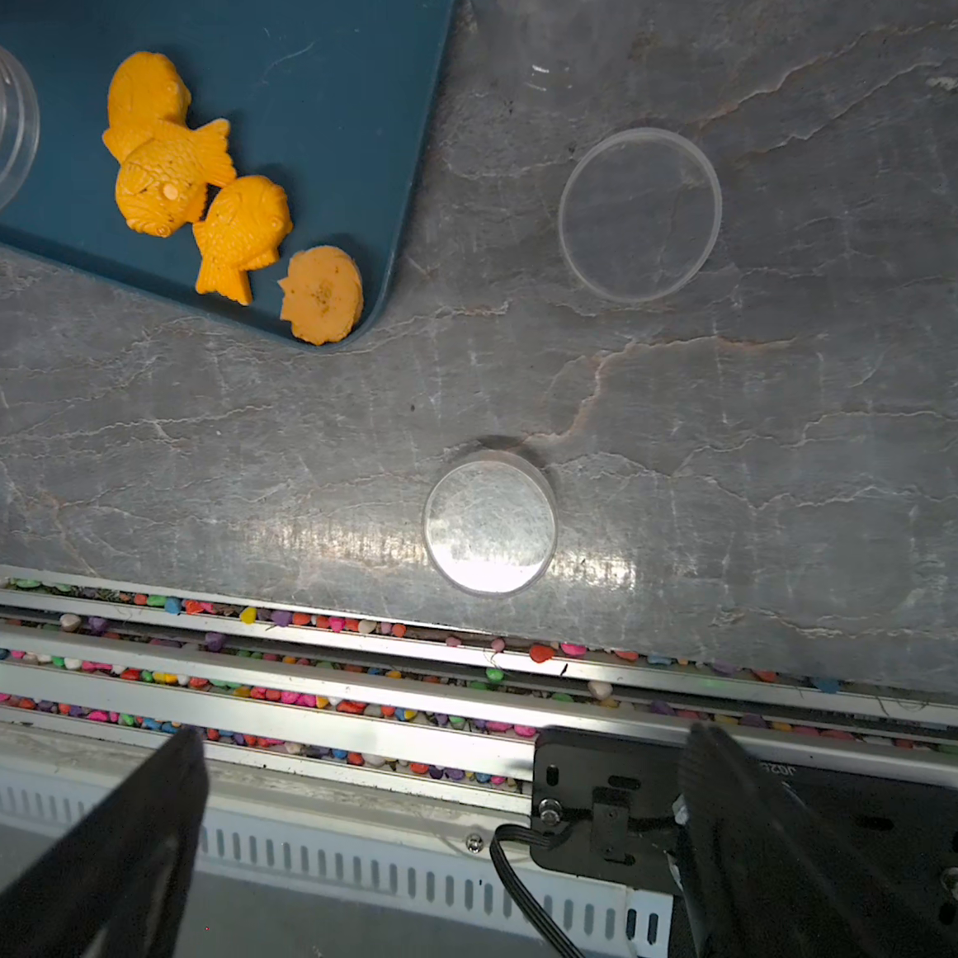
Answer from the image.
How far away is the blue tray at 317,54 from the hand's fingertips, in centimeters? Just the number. 27.8
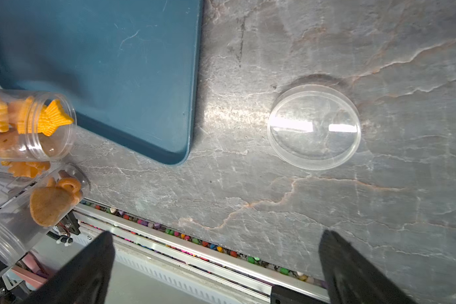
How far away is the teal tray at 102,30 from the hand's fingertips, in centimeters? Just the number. 20.4
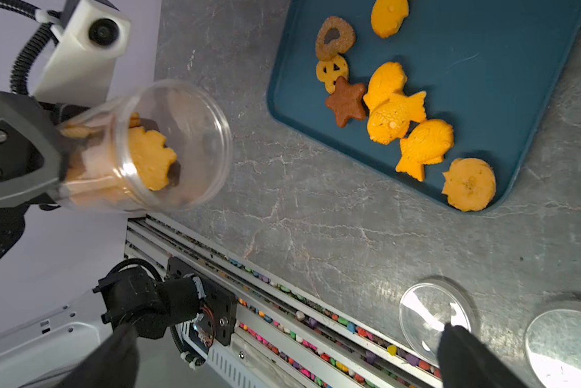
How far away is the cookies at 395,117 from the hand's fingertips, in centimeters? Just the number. 27.1
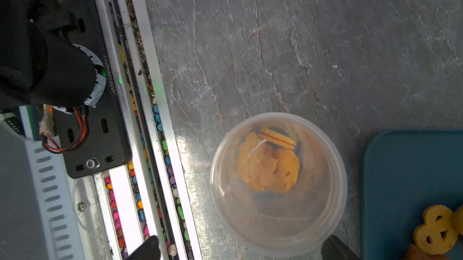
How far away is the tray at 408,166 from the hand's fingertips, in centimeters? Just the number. 21.2
